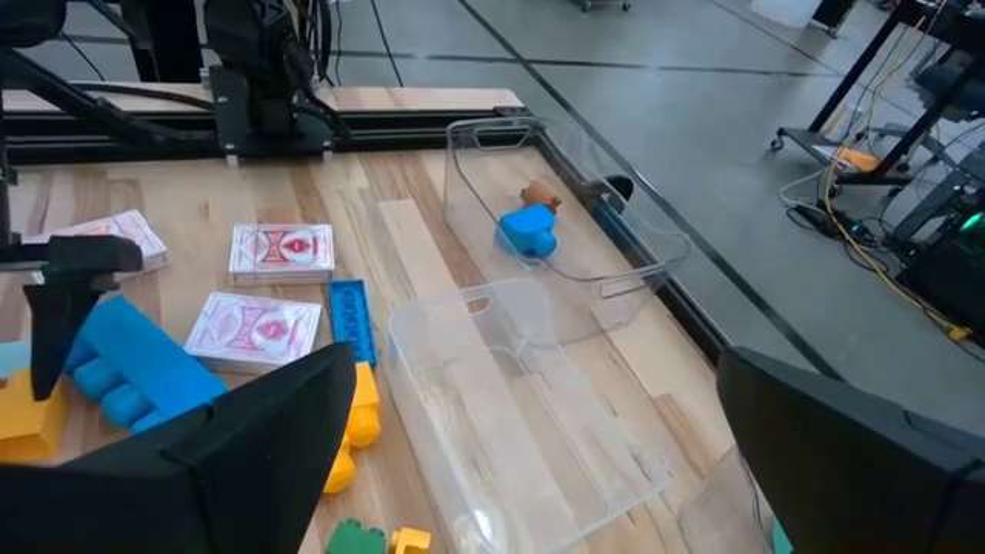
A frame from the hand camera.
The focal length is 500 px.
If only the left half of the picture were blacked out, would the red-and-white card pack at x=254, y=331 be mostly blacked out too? Yes
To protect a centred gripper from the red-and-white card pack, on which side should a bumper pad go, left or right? Left
